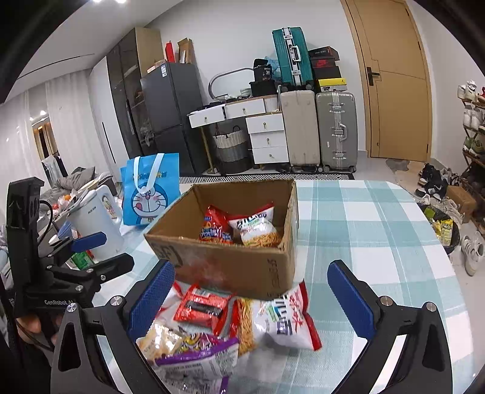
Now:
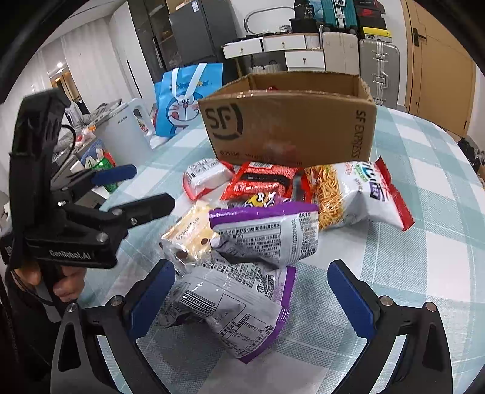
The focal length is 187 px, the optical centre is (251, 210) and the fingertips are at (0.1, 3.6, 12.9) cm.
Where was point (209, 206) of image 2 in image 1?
[165, 326]
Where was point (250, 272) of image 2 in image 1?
[191, 384]
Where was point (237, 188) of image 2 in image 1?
[183, 314]
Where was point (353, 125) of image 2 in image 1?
[268, 269]
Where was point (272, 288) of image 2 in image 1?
[208, 392]
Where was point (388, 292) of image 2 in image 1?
out of view
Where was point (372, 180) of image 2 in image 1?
[281, 319]
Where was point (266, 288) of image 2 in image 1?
[203, 392]
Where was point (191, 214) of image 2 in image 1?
[153, 329]
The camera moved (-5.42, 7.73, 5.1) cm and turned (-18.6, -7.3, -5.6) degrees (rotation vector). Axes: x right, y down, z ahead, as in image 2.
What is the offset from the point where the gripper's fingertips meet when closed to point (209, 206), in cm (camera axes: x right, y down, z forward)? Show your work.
In image 1: (165, 326)
Lens distortion: too large to triangulate
Depth ~ 19.3 cm
Right of the camera ~ -4.5 cm
Down from the camera ~ -0.4 cm
From the fingertips = (right, down, depth) - fingertips = (-4.5, -0.4, 19.3) - (0.1, 3.6, 12.9) = (-4.6, -4.0, 6.4) cm
Between the fingers? no
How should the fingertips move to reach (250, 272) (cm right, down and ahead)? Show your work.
In image 1: (191, 384)
Lens distortion: too large to triangulate
Depth ~ 11.7 cm
Right of the camera ~ 0.0 cm
Down from the camera ~ 4.1 cm
From the fingertips = (right, down, depth) - fingertips = (0.0, 4.1, 11.7) - (0.1, 3.6, 12.9) = (-0.1, 0.5, -1.2) cm
Between the fingers? yes
